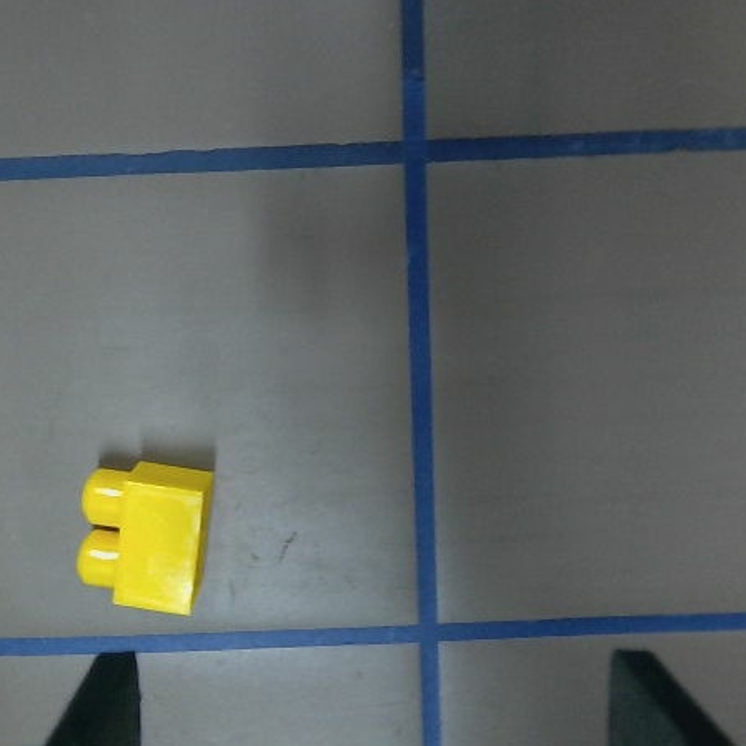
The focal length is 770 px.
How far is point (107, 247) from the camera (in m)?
0.345
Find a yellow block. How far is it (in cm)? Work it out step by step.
Position in the image: (145, 512)
Edges: (133, 606), (151, 464)
Size in pixels = sqrt((151 - 133)^2 + (606 - 464)^2) = 143 px
Physical size ≈ 6.5 cm
Distance from the camera = focal length * physical size / size in pixels = 770 * 6.5 / 143 = 35.0 cm
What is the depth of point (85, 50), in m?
0.328
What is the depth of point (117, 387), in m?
0.357
